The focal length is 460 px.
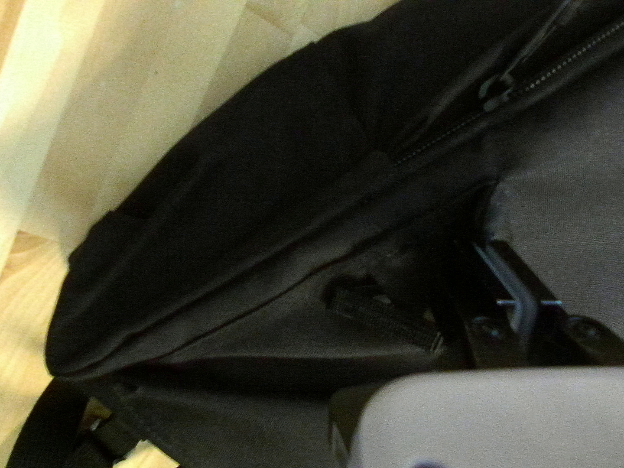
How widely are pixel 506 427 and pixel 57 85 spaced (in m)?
0.229

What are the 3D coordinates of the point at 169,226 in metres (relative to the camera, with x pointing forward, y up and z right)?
(0.198, 0.003, -0.063)

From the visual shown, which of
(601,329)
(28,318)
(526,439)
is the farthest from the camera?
(28,318)

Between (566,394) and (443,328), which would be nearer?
(566,394)

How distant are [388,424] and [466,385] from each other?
16mm

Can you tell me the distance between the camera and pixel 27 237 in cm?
22.9

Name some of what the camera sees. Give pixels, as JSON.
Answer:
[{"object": "dark buckle", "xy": [112, 435]}, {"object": "fine-toothed zip", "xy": [552, 73]}]

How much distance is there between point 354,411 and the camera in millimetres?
99

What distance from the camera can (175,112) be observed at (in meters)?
0.233

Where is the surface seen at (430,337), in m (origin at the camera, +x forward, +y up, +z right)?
(0.170, -0.039, 0.044)

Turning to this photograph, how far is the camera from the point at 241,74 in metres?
0.237

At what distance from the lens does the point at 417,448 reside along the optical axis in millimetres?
69

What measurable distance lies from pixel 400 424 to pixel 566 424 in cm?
2.6

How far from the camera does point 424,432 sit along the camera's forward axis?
7.1cm

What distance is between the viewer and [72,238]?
9.32 inches

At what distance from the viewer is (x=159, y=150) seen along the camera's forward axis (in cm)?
23.6

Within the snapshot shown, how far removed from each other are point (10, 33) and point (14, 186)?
0.071 m

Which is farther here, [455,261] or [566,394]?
[455,261]
